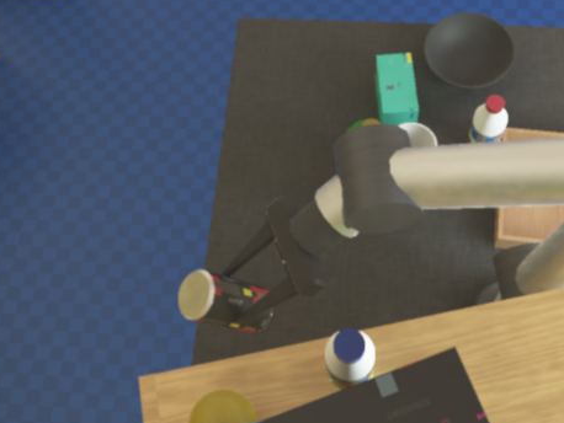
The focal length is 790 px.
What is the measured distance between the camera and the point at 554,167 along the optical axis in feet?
2.672

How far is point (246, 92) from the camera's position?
1538 mm

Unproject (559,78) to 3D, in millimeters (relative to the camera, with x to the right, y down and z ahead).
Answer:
(535, -257, 1491)

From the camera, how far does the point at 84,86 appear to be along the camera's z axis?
249.9 centimetres

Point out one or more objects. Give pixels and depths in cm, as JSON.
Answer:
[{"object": "bowl", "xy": [469, 51], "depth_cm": 152.7}, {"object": "box", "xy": [395, 89], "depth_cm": 141.9}, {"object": "ball", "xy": [219, 416], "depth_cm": 75.1}, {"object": "bottle", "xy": [489, 122], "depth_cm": 132.1}]

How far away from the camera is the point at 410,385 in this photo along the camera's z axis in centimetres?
52.3

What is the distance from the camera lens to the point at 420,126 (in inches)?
53.87

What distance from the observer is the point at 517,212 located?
4.567 feet

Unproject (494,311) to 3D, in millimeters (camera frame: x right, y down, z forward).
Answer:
(225, 106, 833)

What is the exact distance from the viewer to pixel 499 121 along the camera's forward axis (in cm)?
132.0

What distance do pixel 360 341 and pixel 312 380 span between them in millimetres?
129

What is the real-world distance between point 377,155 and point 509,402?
1.015 feet

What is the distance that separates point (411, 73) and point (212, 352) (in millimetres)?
612

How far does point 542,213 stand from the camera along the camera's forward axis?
4.551 feet
